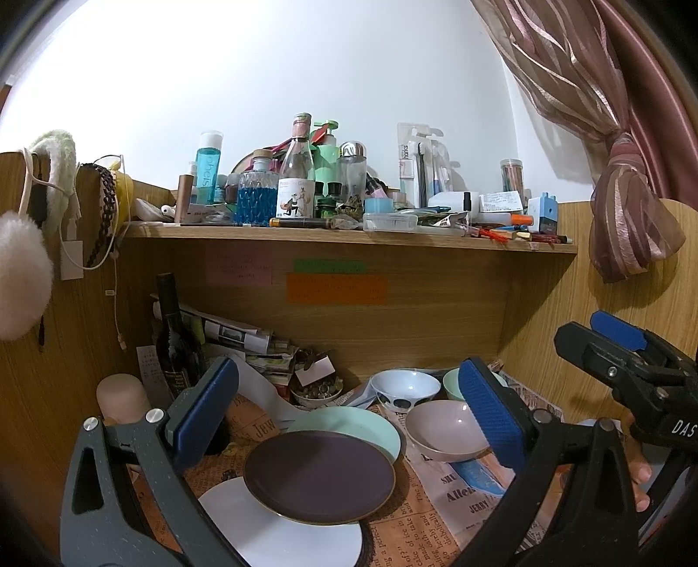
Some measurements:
Of the mint green plate at 349,428 and the dark wine bottle at 174,344, the camera is farther from the mint green plate.
Of the shelf at 349,237 and the pink bowl at 444,429, the camera is farther from the pink bowl.
Of the spot at 442,201 and the dark brown plate at 319,475, the camera is farther from the spot at 442,201.
Of the spot at 495,80 and the spot at 382,190, the camera is farther from the spot at 495,80.
Of the spot at 216,298 and the spot at 149,353, the camera is farther from the spot at 216,298.
Looking through the camera, the spot at 320,340 is about 55 cm away.
Along the camera's viewing axis, the spot at 318,55 is 46 cm out.
